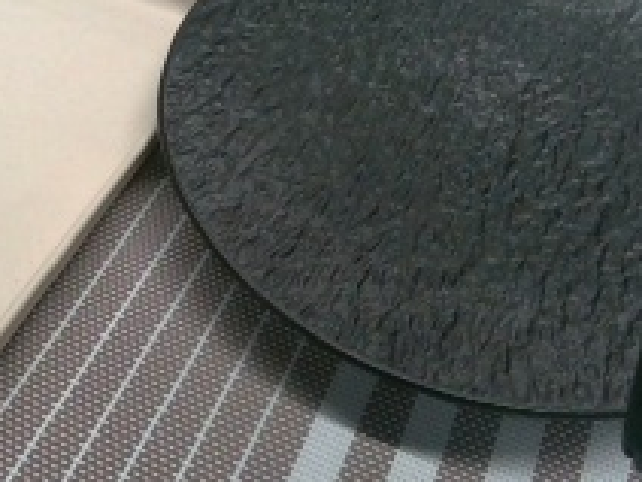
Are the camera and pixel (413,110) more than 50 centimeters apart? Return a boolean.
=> False
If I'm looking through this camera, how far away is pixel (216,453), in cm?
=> 16.8 centimeters.
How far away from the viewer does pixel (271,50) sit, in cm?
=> 23.3 centimeters.
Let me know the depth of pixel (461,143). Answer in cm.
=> 22.5 centimeters.
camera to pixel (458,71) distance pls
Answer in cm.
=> 24.4 centimeters.
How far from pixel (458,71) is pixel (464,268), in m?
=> 0.084 meters.
